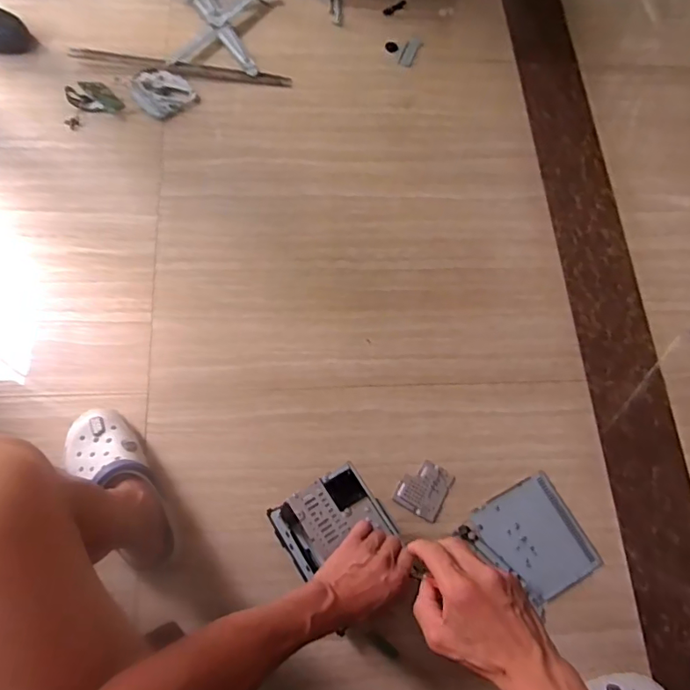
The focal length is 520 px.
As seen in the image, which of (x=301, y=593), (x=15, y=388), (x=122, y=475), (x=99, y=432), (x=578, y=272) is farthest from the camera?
(x=578, y=272)

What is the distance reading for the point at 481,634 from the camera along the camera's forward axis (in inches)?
15.55

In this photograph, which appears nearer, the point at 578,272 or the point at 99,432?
the point at 99,432

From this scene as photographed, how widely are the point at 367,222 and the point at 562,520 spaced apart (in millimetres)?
672

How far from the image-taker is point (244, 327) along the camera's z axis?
38.21 inches

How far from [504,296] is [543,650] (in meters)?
0.716

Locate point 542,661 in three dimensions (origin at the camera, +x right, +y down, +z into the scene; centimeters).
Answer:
(15.4, 24.8, 37.7)

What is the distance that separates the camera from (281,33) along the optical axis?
4.062ft

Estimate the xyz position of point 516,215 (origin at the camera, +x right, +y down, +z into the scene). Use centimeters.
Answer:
(33.6, -24.4, 107.2)

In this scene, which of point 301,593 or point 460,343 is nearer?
point 301,593

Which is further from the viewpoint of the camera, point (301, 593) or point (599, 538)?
point (599, 538)

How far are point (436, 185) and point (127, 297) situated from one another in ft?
2.150

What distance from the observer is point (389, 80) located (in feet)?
4.066

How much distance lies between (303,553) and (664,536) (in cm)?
58.1

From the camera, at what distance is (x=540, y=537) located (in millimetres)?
804

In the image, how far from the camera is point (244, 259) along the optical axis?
1.031 meters

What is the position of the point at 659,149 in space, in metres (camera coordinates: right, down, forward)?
(0.724, -0.437, 1.287)

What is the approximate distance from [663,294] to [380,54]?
0.795 m

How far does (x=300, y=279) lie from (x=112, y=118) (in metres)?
0.503

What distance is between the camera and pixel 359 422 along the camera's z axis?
889 mm

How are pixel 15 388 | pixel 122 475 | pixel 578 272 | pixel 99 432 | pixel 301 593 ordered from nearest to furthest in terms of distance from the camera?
pixel 301 593 → pixel 122 475 → pixel 99 432 → pixel 15 388 → pixel 578 272

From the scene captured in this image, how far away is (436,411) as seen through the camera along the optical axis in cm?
88.7

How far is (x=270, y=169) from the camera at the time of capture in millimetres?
1106
